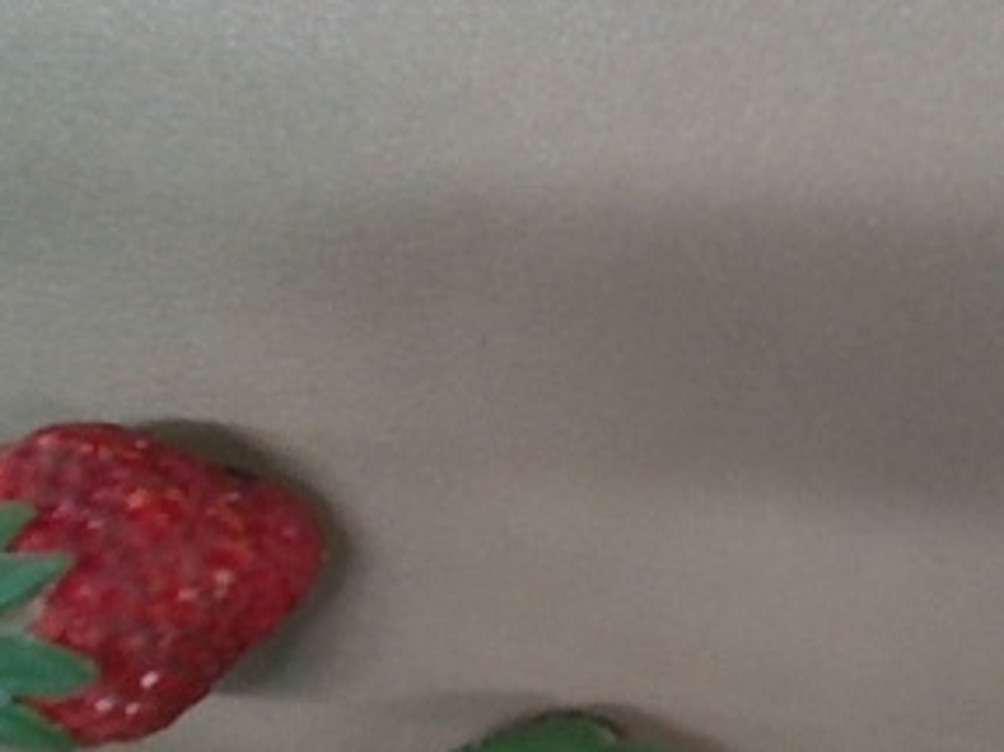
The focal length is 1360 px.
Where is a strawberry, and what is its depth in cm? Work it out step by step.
Location: (89, 571)
Opposite edges: (110, 424), (110, 739)
Size in the image = 739 − 424 = 315 px
True size ≈ 3.0 cm
Distance = focal length × true size ÷ size in the image = 1360 × 3.0 ÷ 315 = 13.0 cm
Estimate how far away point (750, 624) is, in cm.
14.8
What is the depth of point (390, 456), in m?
0.146
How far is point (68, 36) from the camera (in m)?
0.136
